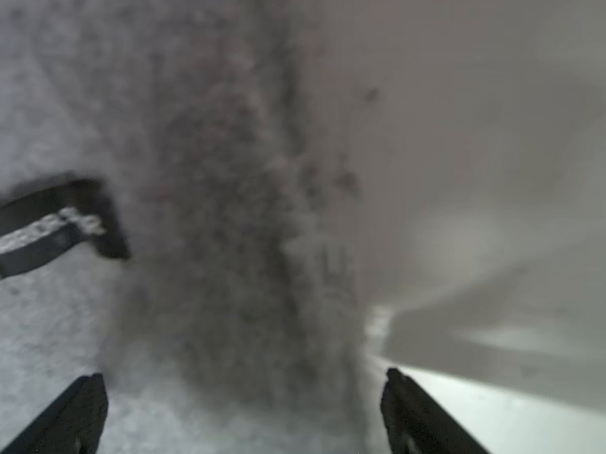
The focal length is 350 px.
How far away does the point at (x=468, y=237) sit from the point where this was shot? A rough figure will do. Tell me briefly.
About 4 inches from the camera.
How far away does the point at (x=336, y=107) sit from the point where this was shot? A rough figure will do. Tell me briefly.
About 3 inches from the camera.
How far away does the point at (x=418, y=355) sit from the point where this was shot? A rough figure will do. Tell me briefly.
About 4 inches from the camera.
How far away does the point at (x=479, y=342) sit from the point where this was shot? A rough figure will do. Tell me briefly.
About 4 inches from the camera.
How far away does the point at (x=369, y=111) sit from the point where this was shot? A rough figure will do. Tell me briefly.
About 3 inches from the camera.
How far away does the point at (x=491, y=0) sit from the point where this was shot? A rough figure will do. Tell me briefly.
About 3 inches from the camera.
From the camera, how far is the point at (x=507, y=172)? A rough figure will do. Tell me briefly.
Somewhere near 3 inches.
